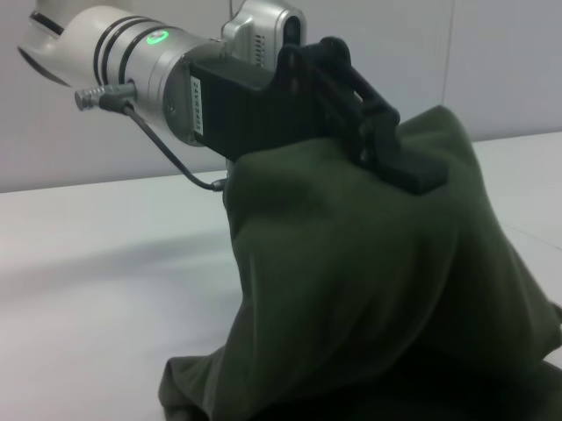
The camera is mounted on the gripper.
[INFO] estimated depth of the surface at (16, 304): 0.447 m
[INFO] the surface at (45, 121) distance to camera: 0.728 m
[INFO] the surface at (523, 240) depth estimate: 0.568 m
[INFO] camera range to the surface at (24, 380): 0.354 m
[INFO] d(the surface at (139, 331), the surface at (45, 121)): 0.440 m
